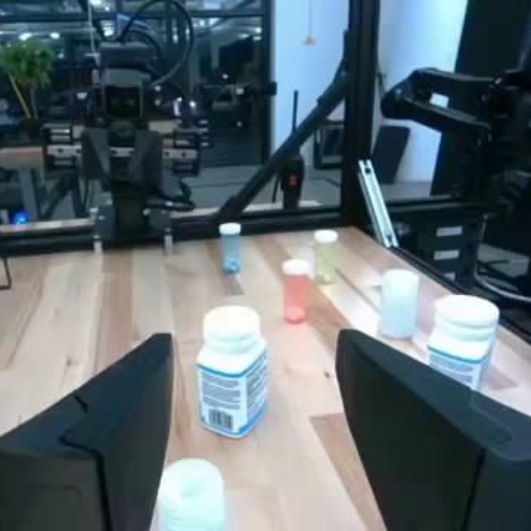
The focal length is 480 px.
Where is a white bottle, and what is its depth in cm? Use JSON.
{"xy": [232, 354], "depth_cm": 31.9}
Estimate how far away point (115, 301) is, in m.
0.559
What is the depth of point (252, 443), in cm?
33.4
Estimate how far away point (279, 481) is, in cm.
30.0
